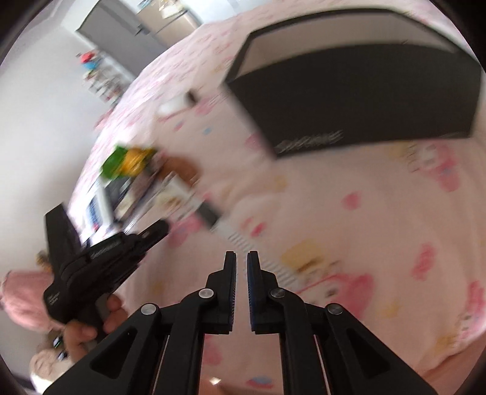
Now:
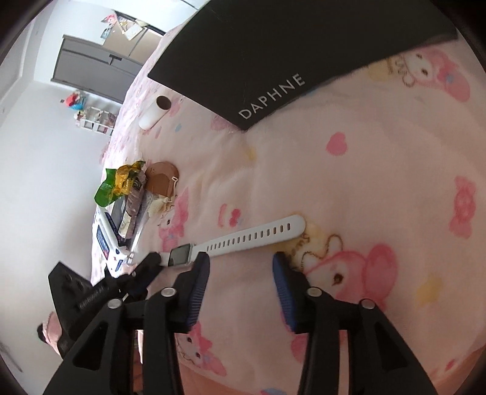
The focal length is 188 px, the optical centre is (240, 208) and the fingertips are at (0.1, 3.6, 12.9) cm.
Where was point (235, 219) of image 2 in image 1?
[258, 233]
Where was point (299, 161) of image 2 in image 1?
[321, 204]
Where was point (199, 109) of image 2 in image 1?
[233, 122]
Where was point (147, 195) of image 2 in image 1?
[156, 185]
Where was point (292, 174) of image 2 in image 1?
[313, 212]
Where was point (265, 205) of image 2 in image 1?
[286, 229]
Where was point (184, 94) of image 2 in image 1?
[238, 106]
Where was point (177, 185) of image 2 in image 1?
[196, 186]
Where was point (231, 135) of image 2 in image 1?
[263, 159]
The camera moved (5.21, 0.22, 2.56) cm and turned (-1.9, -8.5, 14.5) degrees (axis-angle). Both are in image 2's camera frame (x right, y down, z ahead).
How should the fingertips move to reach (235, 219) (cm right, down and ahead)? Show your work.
In image 1: (258, 233)
Lens distortion: small
Corrected for the turn = (258, 233) rotated by (1.9, 8.5, -14.5) degrees = (291, 218)
Shift in x = 291 − 235 = 56 px
Pixels from centre = 291 − 240 = 51 px
Depth = (focal length × move right − pixels from centre × move ahead) / shift = (188 × 5.21 − 51 × 2.56) / 56 = (979.48 − 130.56) / 56 = 848.92 / 56 = 15.2 cm
Right of the camera = (x − centre x) × depth / focal length = (235 − 240) × 15.2 / 188 = -0.4 cm
Down from the camera = (y − centre y) × depth / focal length = (219 − 208) × 15.2 / 188 = 0.9 cm
From the fingertips = (right, down, depth) − fingertips = (-0.4, 0.9, 15.2) − (0.1, 3.6, 12.9) = (-0.5, -2.7, 2.3) cm
Between the fingers? no
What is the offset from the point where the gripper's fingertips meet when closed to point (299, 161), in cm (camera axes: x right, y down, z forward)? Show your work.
In image 1: (321, 204)
Lens distortion: small
Corrected for the turn = (321, 204) rotated by (1.9, 8.5, -14.5) degrees = (352, 172)
Shift in x = 352 − 299 = 53 px
Pixels from centre = 352 − 240 = 112 px
Depth = (focal length × move right − pixels from centre × move ahead) / shift = (188 × 5.21 − 112 × 2.56) / 53 = (979.48 − 286.72) / 53 = 692.76 / 53 = 13.1 cm
Right of the camera ≈ 4.4 cm
Down from the camera ≈ -3.4 cm
From the fingertips = (right, down, depth) − fingertips = (4.4, -3.4, 13.1) − (0.1, 3.6, 12.9) = (4.3, -7.0, 0.2) cm
Between the fingers? no
